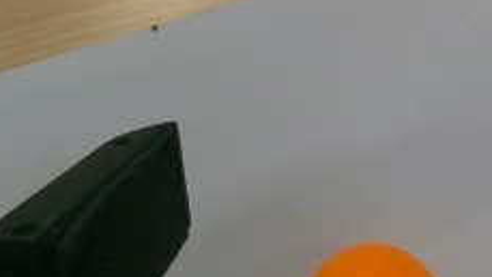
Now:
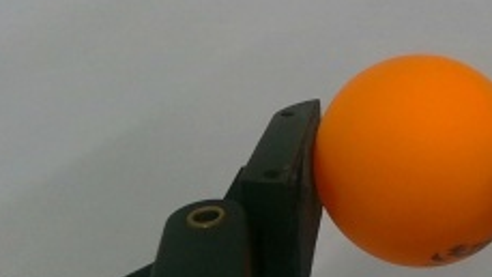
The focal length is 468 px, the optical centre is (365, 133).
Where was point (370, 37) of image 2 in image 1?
out of view
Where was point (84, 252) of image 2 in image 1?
out of view
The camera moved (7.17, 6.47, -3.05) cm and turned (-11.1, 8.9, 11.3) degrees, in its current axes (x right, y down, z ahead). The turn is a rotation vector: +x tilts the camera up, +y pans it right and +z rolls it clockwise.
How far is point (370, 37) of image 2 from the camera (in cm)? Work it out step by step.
Match in image 1: out of view, so can't triangulate
Depth by eye ≈ 21.6 cm
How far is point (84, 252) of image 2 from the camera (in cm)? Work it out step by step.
Match in image 1: out of view, so can't triangulate
Depth by eye ≈ 15.4 cm
